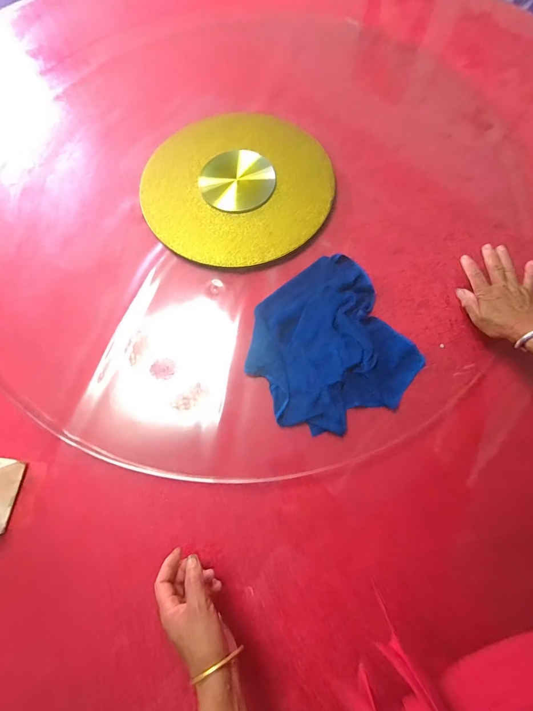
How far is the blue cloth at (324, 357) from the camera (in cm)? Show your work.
Endpoints: (299, 273), (394, 410)
Actual span ≈ 27.1 cm
Span in pixels = √((394 - 299)² + (410 - 273)²) = 167 px
Focal length ≈ 330 px
Depth = focal length × actual span / span in pixels = 330 × 27.1 / 167 = 53.6 cm
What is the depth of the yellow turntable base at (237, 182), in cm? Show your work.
Endpoints: (138, 193), (336, 193)
Actual span ≈ 38.1 cm
Span in pixels = 336 - 138 = 198 px
Depth = focal length × actual span / span in pixels = 330 × 38.1 / 198 = 63.5 cm
